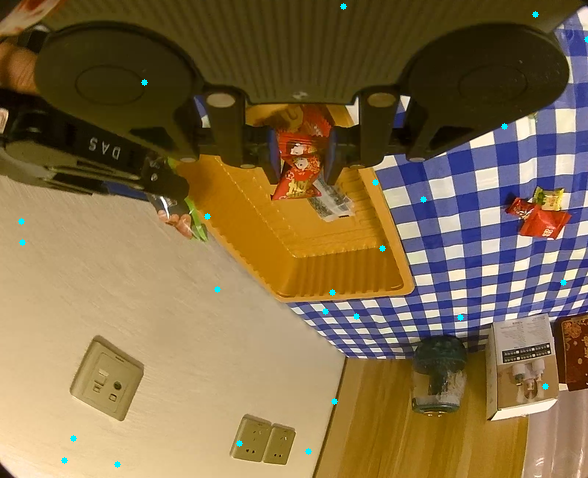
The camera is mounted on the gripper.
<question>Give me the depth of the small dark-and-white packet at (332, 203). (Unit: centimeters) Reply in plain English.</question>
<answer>The z-distance from the camera to the small dark-and-white packet at (332, 203) is 30.2 cm.</answer>
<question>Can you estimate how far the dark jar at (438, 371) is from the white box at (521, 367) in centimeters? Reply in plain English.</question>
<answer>In the real scene, the white box at (521, 367) and the dark jar at (438, 371) are separated by 17.8 cm, point to point.</answer>
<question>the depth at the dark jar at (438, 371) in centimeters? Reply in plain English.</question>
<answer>From where the picture was taken, the dark jar at (438, 371) is about 46.8 cm away.</answer>
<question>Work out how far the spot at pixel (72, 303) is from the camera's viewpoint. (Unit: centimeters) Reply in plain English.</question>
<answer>In this image, the depth of the spot at pixel (72, 303) is roughly 24.3 cm.</answer>
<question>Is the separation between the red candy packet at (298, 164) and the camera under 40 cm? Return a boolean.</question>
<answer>True</answer>
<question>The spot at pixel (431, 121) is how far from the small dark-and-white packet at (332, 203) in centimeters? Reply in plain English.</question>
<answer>Between the small dark-and-white packet at (332, 203) and the spot at pixel (431, 121), the distance is 23.8 cm.</answer>
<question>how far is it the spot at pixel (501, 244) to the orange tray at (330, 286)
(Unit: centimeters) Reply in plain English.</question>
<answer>As the crow flies, the spot at pixel (501, 244) to the orange tray at (330, 286) is 25.1 cm.</answer>
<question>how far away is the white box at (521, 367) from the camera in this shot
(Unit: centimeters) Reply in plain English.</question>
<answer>Along the camera's viewing axis, the white box at (521, 367) is 34.2 cm out.</answer>
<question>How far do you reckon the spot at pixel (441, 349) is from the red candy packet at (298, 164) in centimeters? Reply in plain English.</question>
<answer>Taking depth into account, the spot at pixel (441, 349) and the red candy packet at (298, 164) are 52.2 cm apart.</answer>
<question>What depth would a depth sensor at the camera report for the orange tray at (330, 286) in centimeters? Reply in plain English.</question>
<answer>The z-distance from the camera to the orange tray at (330, 286) is 38.1 cm.</answer>
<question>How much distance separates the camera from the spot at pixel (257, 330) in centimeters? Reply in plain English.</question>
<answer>Seen from the camera, the spot at pixel (257, 330) lies at a depth of 49.9 cm.</answer>
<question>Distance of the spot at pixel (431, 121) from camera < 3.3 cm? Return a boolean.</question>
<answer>False</answer>
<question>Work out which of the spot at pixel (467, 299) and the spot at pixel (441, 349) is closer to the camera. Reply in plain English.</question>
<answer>From the camera's viewpoint, the closer of the spot at pixel (467, 299) and the spot at pixel (441, 349) is the spot at pixel (467, 299).</answer>
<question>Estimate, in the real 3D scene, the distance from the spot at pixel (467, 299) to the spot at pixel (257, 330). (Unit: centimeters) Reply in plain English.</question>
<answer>The estimated distance from the spot at pixel (257, 330) to the spot at pixel (467, 299) is 38.7 cm.</answer>
